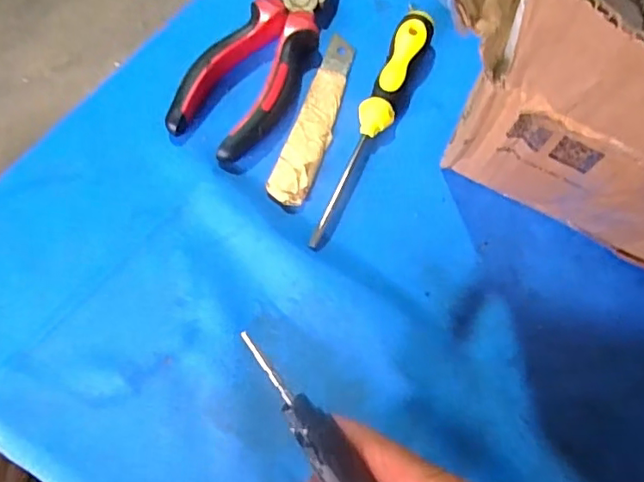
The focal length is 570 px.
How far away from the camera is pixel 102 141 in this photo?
1.054ft

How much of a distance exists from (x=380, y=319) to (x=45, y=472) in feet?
0.571

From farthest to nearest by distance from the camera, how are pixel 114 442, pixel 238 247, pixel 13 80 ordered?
pixel 13 80
pixel 238 247
pixel 114 442

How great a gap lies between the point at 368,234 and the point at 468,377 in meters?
0.090

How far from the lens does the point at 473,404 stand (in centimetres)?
27.3

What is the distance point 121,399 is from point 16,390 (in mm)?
51

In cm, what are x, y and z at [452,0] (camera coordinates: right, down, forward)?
(4.7, -8.6, 20.3)

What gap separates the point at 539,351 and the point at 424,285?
6.7 cm

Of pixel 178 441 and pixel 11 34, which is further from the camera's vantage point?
pixel 11 34

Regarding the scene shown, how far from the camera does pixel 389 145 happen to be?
32.9 centimetres

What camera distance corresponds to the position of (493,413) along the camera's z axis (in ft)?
0.895

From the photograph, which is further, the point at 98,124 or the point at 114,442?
the point at 98,124

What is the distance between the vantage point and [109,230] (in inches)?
11.84

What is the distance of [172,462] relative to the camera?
266mm

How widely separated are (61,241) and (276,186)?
11.7cm

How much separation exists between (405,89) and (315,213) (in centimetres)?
9.3

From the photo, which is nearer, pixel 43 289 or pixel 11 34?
pixel 43 289

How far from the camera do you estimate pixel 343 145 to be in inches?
12.89

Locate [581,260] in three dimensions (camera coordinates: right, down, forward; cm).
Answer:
(14.1, 1.1, 30.8)

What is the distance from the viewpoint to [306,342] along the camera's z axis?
0.288 m

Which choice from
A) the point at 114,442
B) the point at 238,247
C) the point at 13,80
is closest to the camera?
the point at 114,442

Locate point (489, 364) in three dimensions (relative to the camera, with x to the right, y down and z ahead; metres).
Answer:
(0.084, 0.062, 0.284)

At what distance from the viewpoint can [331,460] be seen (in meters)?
0.215
